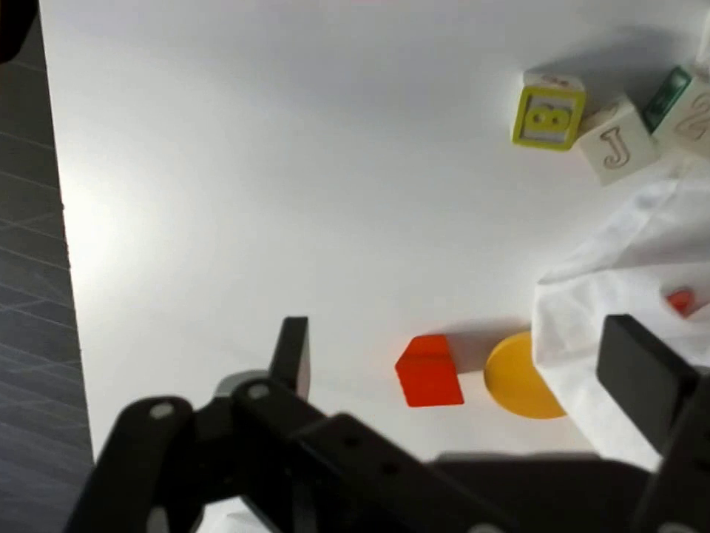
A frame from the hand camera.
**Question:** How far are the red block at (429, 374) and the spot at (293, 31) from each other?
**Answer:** 23 centimetres

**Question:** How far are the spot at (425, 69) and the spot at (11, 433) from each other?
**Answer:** 275 centimetres

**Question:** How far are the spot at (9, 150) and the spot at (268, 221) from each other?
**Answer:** 155 centimetres

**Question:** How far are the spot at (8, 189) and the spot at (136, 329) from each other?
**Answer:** 150 centimetres

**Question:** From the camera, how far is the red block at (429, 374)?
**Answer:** 37 centimetres

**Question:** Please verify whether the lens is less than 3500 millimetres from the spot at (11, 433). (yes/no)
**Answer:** Yes

